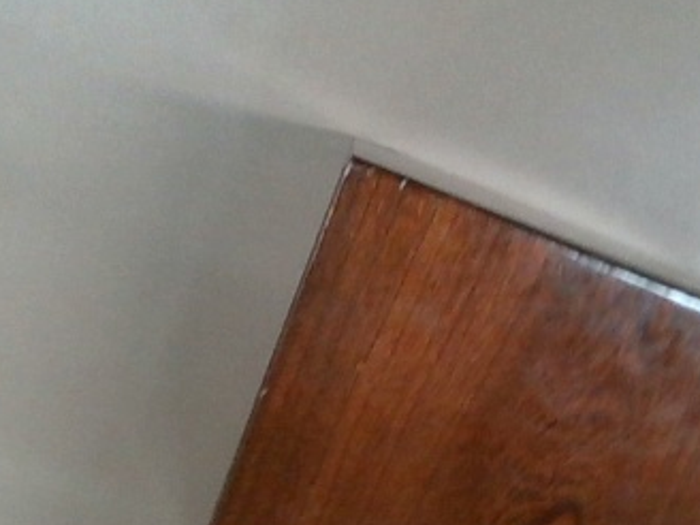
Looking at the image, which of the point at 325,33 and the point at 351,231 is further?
the point at 325,33

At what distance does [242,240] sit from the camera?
1.901ft

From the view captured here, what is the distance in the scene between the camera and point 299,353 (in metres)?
0.374

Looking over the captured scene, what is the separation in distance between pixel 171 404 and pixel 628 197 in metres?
0.356

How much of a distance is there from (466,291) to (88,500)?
386 millimetres

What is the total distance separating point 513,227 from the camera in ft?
1.190

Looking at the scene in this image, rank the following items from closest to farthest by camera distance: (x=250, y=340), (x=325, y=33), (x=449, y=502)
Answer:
(x=449, y=502) < (x=325, y=33) < (x=250, y=340)

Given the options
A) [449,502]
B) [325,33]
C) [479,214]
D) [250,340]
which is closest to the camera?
[479,214]

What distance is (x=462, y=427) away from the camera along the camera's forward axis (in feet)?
1.243

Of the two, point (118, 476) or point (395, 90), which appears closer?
point (395, 90)

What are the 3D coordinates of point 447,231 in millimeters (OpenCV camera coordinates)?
(43, -13, 363)

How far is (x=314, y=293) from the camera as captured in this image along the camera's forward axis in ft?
1.210

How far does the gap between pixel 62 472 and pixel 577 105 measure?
1.483 feet

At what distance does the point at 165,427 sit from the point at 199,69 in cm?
25.4

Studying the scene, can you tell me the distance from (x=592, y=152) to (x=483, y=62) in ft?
0.316

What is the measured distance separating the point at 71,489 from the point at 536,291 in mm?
412

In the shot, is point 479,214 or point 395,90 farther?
point 395,90

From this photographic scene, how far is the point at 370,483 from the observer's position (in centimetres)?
38.4

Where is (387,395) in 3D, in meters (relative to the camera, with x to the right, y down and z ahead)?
(0.017, 0.061, 0.377)

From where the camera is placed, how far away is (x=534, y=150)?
56.5 centimetres

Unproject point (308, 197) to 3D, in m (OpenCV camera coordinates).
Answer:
(-0.028, -0.044, 0.574)

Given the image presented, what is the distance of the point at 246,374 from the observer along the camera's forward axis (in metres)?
0.596

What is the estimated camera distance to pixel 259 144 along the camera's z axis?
0.568 m
